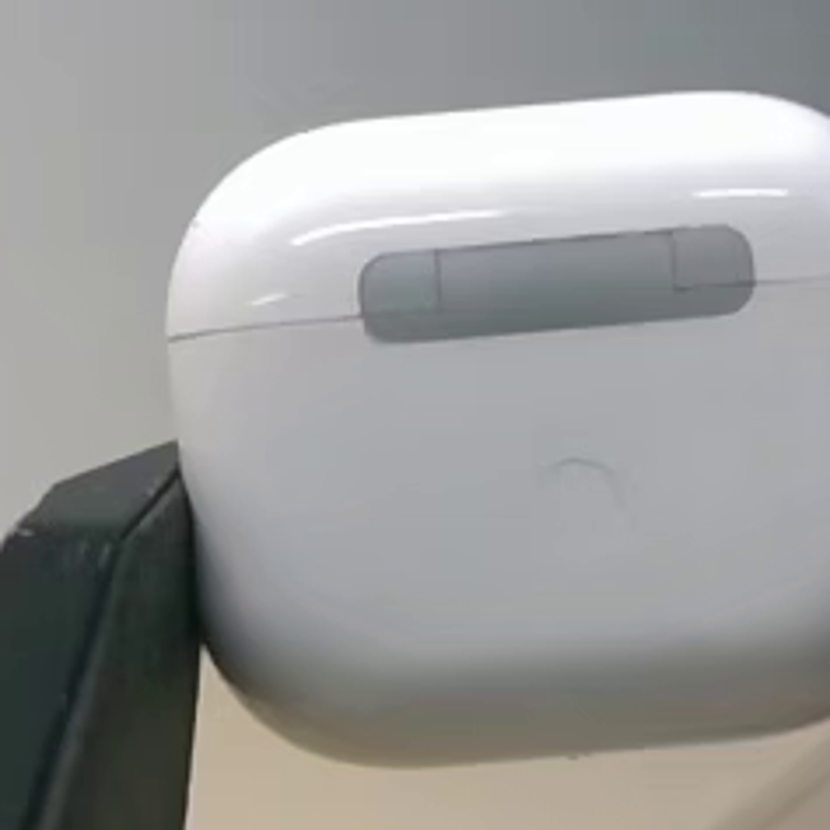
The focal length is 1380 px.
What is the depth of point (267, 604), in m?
0.089
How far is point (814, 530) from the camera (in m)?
0.087
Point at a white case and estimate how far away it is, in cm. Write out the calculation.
Pixel: (555, 386)
Edge pixels: (530, 110), (583, 746)
Size in pixels = √((583 - 530)² + (746 - 110)²) = 638 px
True size ≈ 4.3 cm
Depth = focal length · true size / size in pixels = 1380 · 4.3 / 638 = 9.3 cm
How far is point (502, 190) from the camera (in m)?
0.089
